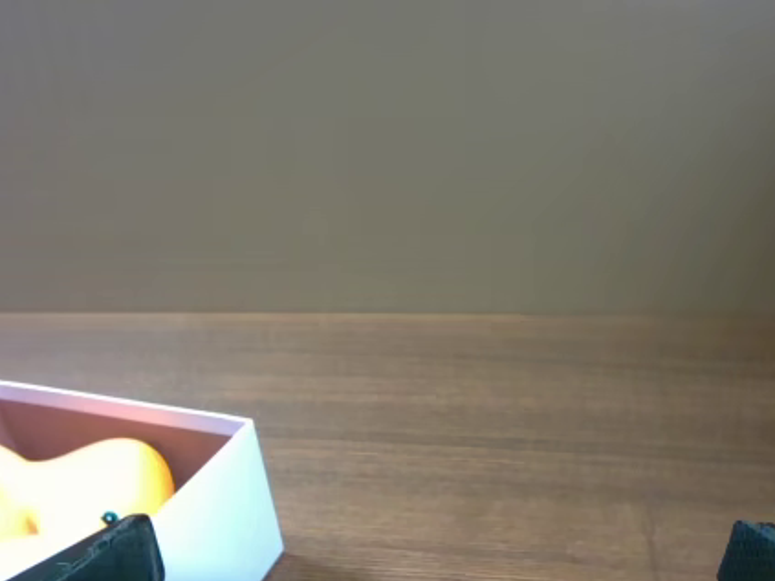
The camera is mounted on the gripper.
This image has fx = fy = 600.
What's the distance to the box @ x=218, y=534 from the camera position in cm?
28.2
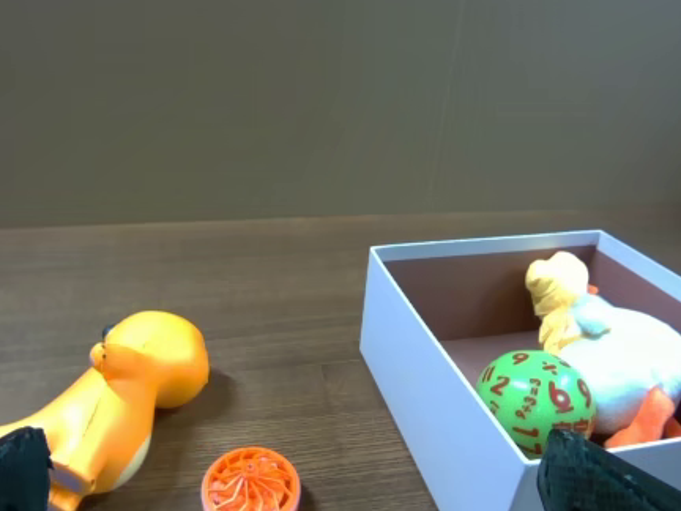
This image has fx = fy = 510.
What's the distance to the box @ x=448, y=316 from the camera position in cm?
40.5
